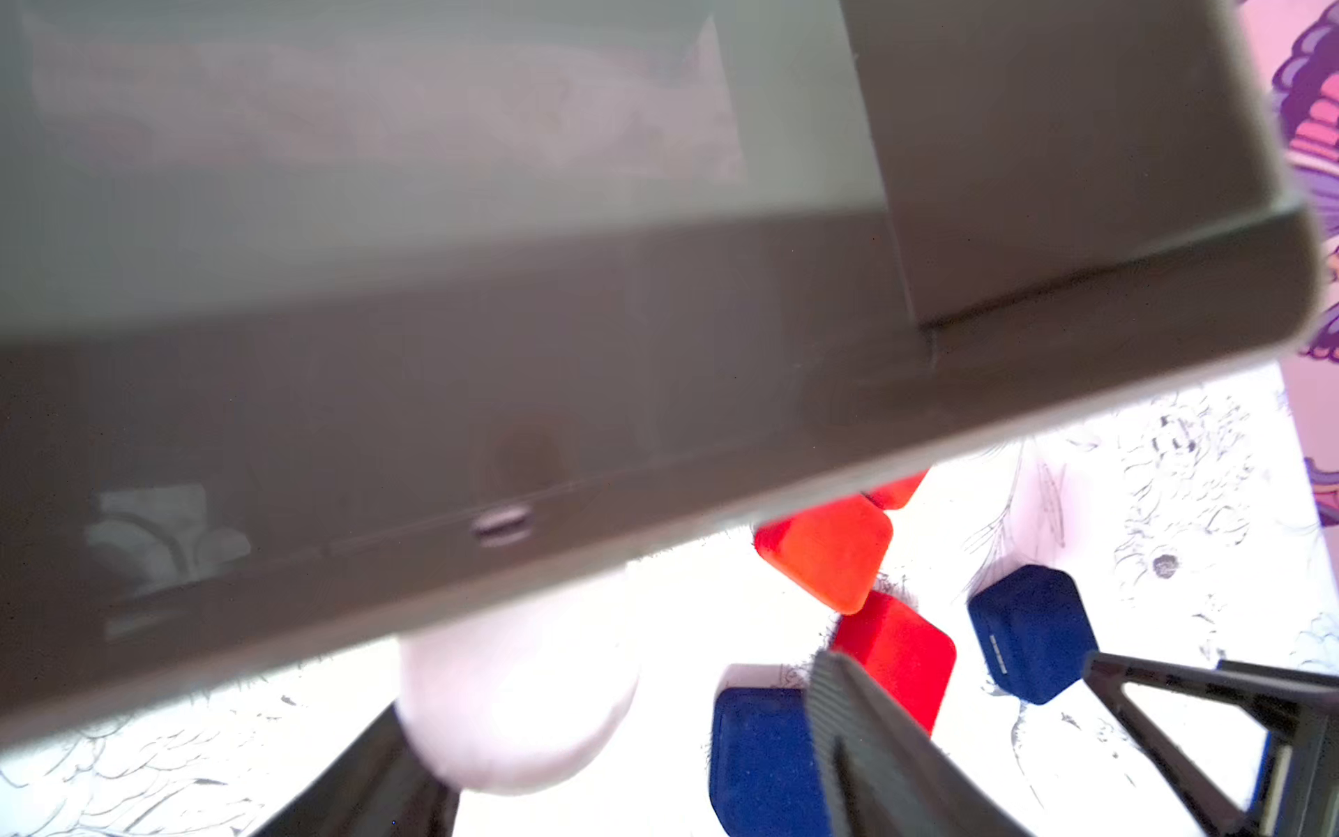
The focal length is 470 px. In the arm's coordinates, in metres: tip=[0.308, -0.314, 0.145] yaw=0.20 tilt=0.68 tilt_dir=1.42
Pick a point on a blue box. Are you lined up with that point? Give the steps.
Blue box: at (1029, 620)
Spot straight below the gripper: (572, 573)
Error right in the image ≈ 0.242 m
Error up in the image ≈ -0.030 m
Image right, in the arm's axes = (cos(yaw), sin(yaw)) = (cos(0.20), sin(0.20)) = (0.980, 0.199)
Image up, in the arm's axes = (-sin(yaw), cos(yaw)) = (-0.199, 0.980)
Move = error right × image right + error up × image up = 0.242 × (0.980, 0.199) + (-0.030) × (-0.199, 0.980) = (0.243, 0.019) m
New position = tip + move = (0.308, -0.314) + (0.243, 0.019) = (0.551, -0.295) m
Length of the move = √(0.243² + 0.019²) = 0.244 m
Lined up (within 0.02 m)? 0.244 ≥ 0.02, so no
